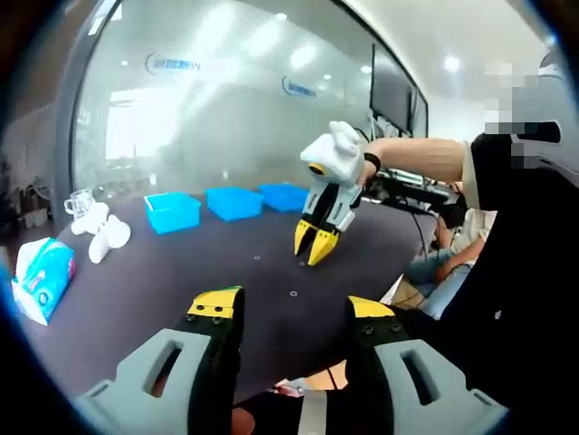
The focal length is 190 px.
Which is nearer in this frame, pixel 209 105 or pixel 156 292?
pixel 156 292

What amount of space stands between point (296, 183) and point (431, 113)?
127.71 inches

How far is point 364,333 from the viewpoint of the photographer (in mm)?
66

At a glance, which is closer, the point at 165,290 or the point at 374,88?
the point at 165,290

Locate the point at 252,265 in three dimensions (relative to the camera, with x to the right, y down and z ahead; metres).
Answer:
(-0.065, 0.082, 0.280)

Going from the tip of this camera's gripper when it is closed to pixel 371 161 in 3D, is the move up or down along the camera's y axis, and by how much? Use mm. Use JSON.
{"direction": "up", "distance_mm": 129}

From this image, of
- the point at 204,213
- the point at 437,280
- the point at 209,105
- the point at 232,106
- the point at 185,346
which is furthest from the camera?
the point at 437,280

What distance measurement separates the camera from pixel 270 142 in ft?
2.80

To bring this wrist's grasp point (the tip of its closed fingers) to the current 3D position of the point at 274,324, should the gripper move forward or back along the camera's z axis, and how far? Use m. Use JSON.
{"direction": "forward", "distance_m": 0.047}

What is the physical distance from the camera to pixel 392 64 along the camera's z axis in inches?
28.04

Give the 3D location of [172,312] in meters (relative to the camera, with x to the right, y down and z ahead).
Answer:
(-0.137, 0.112, 0.159)

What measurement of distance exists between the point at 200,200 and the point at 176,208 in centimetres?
28.4

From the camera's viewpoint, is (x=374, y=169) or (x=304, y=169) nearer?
(x=374, y=169)

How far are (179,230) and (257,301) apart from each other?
0.905 ft

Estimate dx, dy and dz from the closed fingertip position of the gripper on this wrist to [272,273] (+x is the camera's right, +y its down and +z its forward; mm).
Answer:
(-30, 39, 140)

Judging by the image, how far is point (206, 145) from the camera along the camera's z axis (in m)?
0.67

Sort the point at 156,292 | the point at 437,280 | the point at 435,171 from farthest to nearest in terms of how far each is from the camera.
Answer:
the point at 437,280, the point at 435,171, the point at 156,292

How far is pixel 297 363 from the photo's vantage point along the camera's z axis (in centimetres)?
12.7

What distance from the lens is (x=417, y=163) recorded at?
287mm

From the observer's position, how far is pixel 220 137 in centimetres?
69.7

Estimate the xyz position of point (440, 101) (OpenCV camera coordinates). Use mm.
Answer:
(2492, -1886, 2176)

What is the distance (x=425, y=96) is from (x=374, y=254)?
11.624 ft

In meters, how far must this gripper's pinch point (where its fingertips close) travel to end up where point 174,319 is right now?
0.14

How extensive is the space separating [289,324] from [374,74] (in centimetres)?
93.0

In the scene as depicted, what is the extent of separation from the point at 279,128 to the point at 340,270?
0.77m

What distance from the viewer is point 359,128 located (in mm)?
1257

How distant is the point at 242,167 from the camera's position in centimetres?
80.5
